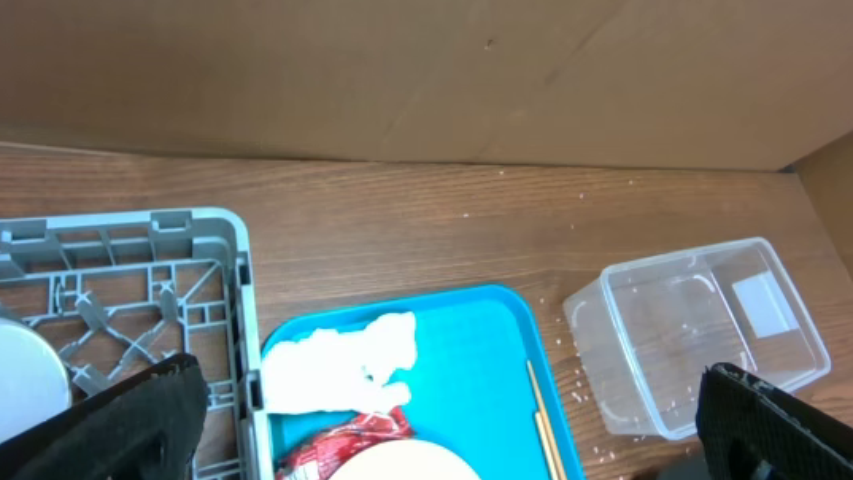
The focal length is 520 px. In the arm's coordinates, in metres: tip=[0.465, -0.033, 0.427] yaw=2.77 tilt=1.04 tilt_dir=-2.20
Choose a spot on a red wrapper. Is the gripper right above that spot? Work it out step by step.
Red wrapper: at (369, 426)
Going straight down, the gripper lands at: (255, 466)
Offset right in the picture ≈ 0.101 m
Offset up in the picture ≈ 0.039 m
Picture right, in the arm's axes = (cos(yaw), sin(yaw)) = (cos(2.77), sin(2.77)) = (-0.932, 0.363)
Picture up, in the arm's axes = (-sin(yaw), cos(yaw)) = (-0.363, -0.932)
Move = offset right × picture right + offset up × picture up = 0.101 × (-0.932, 0.363) + 0.039 × (-0.363, -0.932) = (-0.108, 0.000) m
Goal = tip + move = (0.465, -0.033) + (-0.108, 0.000) = (0.357, -0.033) m
Length of the move = √((-0.108)² + 0.000²) = 0.108 m
Lined up (within 0.02 m)? 0.108 ≥ 0.02, so no
